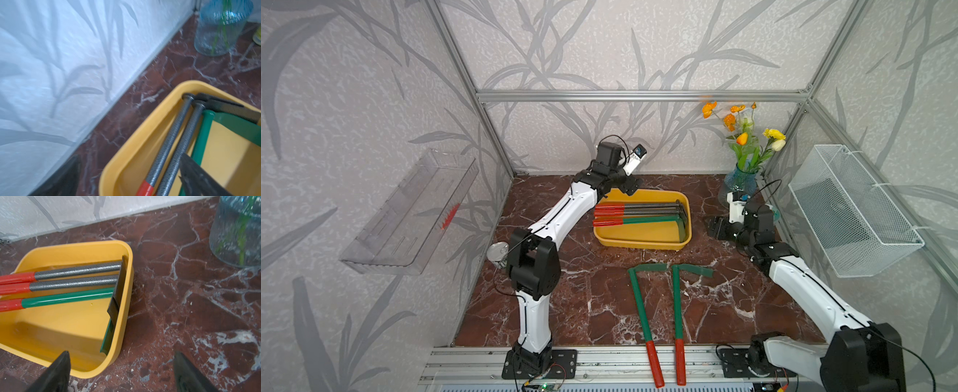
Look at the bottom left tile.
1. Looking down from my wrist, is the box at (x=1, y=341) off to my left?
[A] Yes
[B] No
[A]
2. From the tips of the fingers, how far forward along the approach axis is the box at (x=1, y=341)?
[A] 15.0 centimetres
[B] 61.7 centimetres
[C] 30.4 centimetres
[A]
